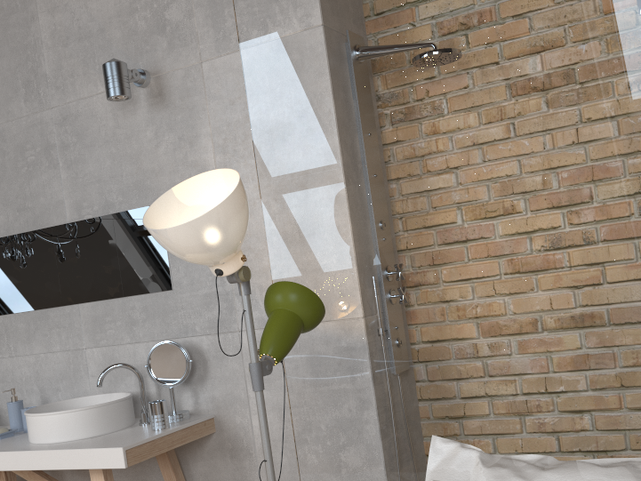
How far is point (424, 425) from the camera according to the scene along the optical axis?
2.23 m

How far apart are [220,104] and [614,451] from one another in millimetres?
2066

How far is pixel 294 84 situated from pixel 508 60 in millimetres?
647

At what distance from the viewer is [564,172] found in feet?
6.67

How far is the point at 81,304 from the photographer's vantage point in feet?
12.1

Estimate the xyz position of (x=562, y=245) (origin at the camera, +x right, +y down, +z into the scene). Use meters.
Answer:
(0.63, 0.01, 2.04)

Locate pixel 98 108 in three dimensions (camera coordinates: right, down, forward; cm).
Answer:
(-100, -59, 360)

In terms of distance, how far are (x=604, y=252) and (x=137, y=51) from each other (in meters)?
2.29

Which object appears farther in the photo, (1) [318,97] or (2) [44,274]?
(2) [44,274]

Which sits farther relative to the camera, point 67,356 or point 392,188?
point 67,356

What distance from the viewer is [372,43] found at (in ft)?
7.48

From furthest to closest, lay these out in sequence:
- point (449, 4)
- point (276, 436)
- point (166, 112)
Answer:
point (166, 112), point (276, 436), point (449, 4)

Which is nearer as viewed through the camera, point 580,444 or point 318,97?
point 580,444

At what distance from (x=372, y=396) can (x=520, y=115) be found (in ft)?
2.96

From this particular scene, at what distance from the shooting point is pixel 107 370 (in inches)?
133

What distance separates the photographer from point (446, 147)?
2182 millimetres

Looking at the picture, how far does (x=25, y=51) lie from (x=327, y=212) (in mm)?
2172

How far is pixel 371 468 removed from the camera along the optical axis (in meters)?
2.31

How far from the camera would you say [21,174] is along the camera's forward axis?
151 inches

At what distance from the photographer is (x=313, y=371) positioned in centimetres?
239

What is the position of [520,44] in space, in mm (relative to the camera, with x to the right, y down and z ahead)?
(525, -512, 2084)

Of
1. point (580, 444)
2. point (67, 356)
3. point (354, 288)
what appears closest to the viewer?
point (580, 444)

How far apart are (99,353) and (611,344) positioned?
2425mm
